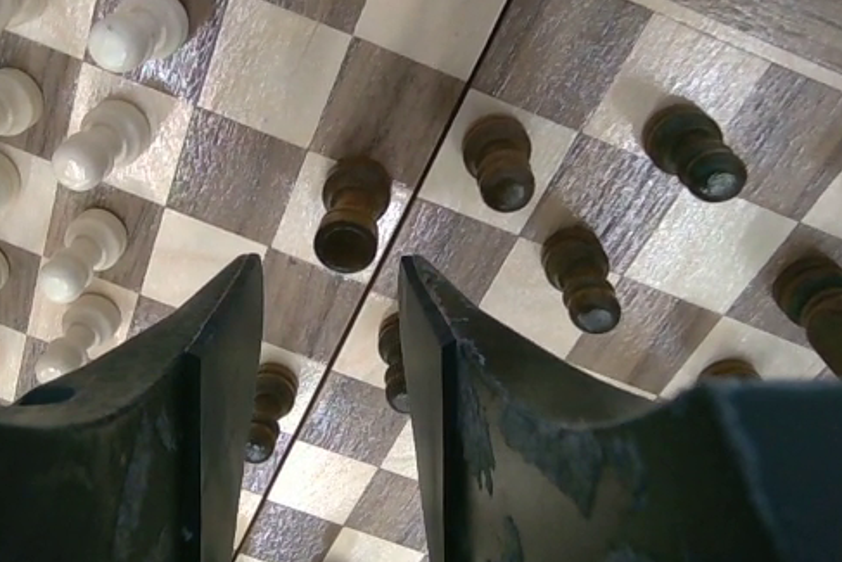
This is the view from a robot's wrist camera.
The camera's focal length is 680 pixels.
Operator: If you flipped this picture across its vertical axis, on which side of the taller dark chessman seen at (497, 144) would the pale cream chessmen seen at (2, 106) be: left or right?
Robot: right
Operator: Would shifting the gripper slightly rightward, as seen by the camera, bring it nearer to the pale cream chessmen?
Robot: no
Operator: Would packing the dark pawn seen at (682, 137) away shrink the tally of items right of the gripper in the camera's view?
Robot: yes
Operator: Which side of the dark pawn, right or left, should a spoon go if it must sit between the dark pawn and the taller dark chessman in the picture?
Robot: left
